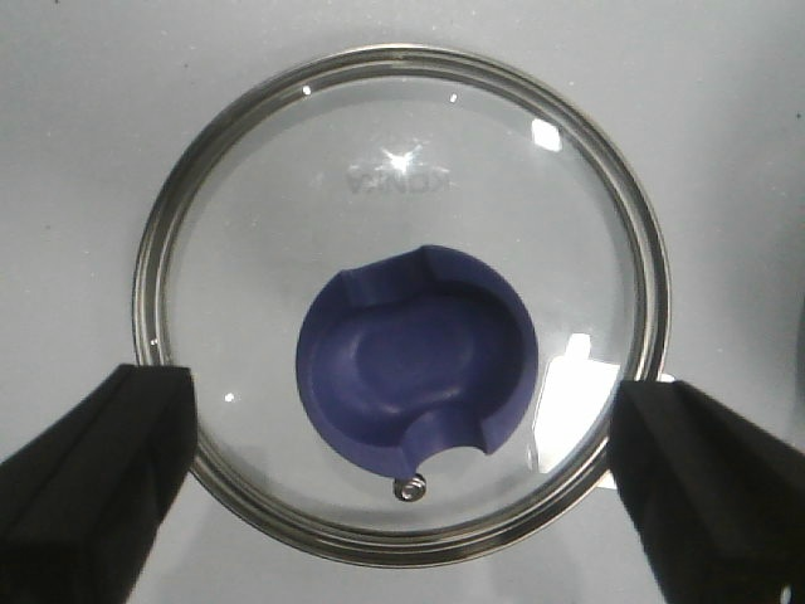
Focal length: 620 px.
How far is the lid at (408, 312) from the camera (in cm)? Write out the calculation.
True span ≈ 17.4 cm
Edge pixels: (290, 72), (519, 537)
Apparent span = √((519 - 290)² + (537 - 72)²) = 518 px
Depth = focal length · true span / apparent span = 620 · 17.4 / 518 = 20.8 cm
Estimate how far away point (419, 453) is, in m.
0.163
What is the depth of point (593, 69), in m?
0.203
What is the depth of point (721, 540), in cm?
7.1
